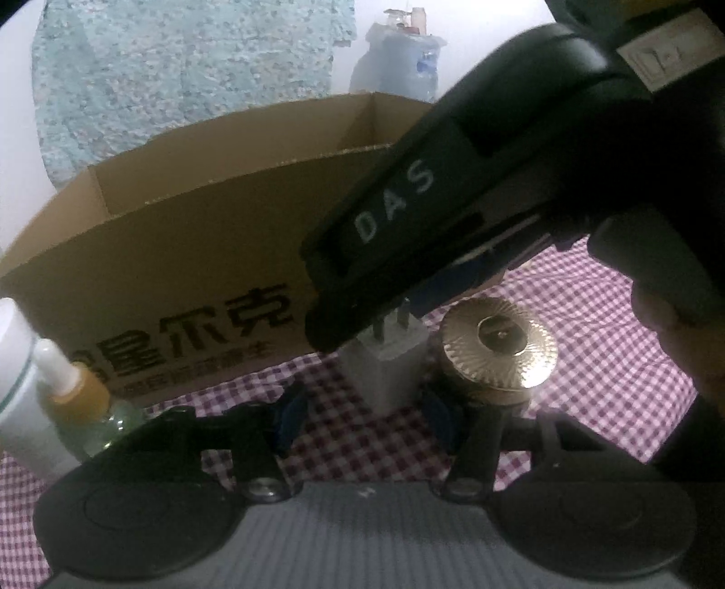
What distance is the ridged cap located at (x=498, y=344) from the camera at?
I'd estimate 149 mm.

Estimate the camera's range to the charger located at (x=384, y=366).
I'd estimate 136 mm.

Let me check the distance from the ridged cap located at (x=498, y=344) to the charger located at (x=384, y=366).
That's roughly 55 mm.

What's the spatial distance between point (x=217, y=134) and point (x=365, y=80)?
approx 1325 mm

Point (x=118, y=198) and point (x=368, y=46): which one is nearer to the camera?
It's point (x=118, y=198).

